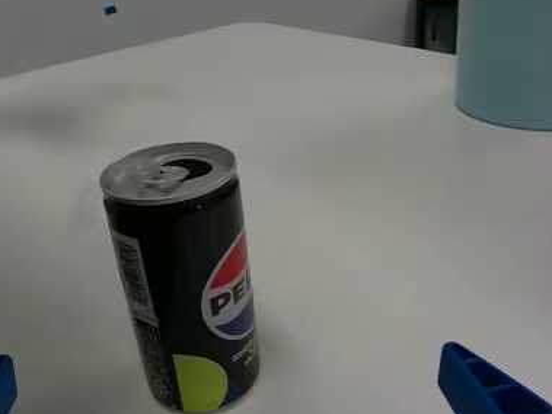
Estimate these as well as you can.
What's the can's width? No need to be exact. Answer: About 5 cm, judging by the image.
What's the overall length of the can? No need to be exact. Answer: Roughly 11 cm at its longest.
